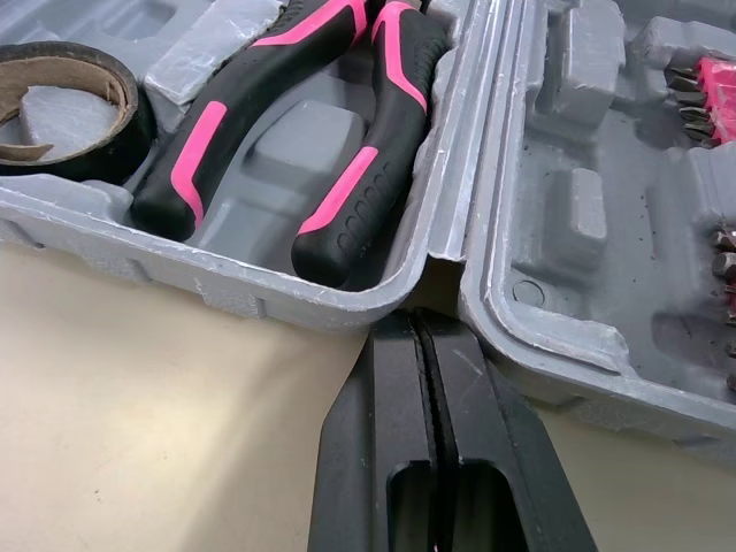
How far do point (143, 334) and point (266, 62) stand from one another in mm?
72

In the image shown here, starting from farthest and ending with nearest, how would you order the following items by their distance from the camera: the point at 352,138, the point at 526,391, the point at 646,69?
the point at 646,69 → the point at 352,138 → the point at 526,391

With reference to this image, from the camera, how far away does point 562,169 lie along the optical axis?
0.133 m

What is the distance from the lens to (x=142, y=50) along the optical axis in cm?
12.4

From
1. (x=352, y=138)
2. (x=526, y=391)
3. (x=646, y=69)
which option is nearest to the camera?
(x=526, y=391)

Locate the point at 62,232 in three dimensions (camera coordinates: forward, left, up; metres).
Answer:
(0.081, 0.056, 0.008)

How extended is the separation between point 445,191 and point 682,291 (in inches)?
2.77

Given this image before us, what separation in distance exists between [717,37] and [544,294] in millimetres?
130

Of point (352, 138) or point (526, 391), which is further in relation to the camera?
point (352, 138)

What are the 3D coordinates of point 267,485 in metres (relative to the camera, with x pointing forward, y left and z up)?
(0.092, 0.021, -0.043)

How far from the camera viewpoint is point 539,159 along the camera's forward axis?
134 mm

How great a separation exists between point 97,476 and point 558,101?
0.156 metres

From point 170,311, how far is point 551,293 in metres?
0.092

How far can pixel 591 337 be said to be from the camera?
0.262 ft

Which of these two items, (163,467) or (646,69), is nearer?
(163,467)

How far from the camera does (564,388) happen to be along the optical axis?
3.09 inches

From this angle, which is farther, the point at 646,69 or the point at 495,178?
the point at 646,69

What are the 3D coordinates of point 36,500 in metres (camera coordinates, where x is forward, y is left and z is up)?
(0.086, 0.065, -0.043)

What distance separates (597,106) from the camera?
0.449 ft

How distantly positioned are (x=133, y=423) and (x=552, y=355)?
0.280 ft

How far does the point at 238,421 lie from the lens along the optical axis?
97mm

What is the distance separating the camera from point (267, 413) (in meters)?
0.099

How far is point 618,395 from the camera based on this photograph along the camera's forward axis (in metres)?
0.075
